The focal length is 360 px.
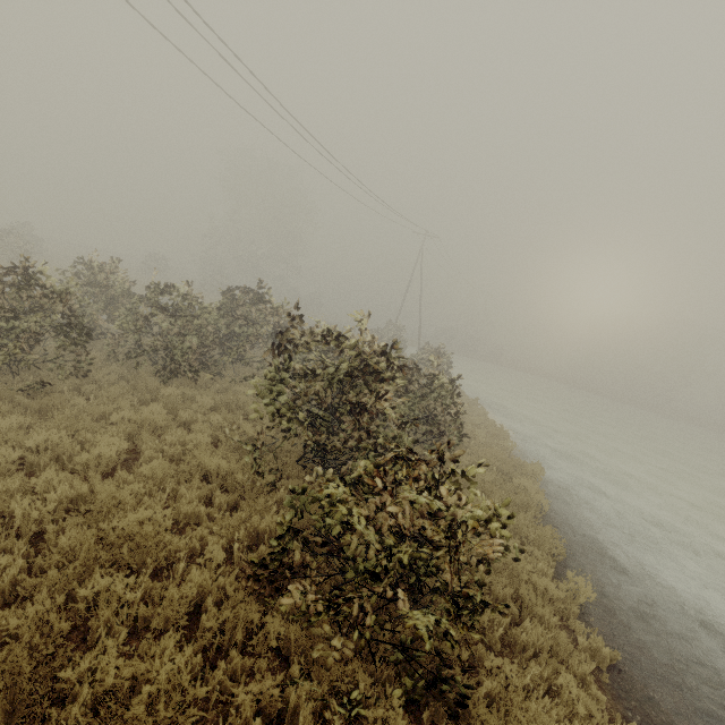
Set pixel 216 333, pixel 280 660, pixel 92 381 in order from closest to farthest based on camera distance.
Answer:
pixel 280 660
pixel 92 381
pixel 216 333

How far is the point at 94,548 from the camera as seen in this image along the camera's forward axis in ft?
14.6

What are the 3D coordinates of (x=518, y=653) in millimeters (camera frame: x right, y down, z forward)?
(2219, 4139, 5164)

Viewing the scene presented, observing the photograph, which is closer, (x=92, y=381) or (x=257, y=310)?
(x=92, y=381)

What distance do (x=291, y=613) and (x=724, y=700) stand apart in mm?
6703

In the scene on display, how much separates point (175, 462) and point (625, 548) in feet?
36.4

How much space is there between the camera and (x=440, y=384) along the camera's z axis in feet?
34.8

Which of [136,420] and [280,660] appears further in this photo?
[136,420]

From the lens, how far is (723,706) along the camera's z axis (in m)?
5.36

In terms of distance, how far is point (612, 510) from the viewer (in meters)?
11.7

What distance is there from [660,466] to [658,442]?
422 inches

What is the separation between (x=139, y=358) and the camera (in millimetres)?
11922

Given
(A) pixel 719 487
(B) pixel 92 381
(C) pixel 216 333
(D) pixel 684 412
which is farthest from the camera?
(D) pixel 684 412

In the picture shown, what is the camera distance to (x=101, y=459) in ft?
21.8

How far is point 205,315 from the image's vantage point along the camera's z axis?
11117mm

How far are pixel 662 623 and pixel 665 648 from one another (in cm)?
79

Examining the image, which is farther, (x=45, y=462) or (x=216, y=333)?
(x=216, y=333)

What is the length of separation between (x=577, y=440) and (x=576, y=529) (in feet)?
43.3

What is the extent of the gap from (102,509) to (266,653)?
3.06 meters

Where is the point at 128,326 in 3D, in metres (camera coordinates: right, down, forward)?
(-7.04, -1.07, 10.91)

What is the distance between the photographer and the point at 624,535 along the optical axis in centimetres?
1015

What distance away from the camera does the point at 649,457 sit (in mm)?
22500
